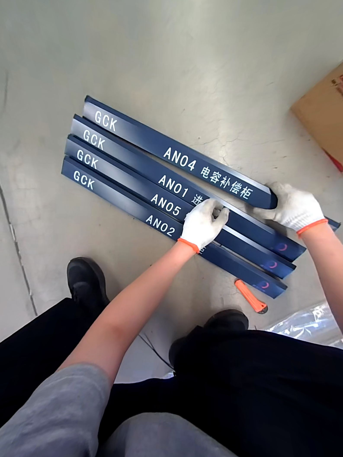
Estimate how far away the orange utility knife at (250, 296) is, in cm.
56.5
